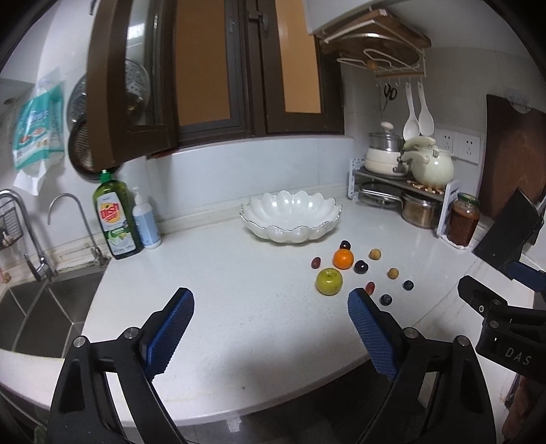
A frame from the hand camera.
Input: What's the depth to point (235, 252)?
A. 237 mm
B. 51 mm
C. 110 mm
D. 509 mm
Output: D
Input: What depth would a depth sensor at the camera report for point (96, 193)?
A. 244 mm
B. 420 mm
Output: B
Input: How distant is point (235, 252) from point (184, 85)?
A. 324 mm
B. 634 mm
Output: B
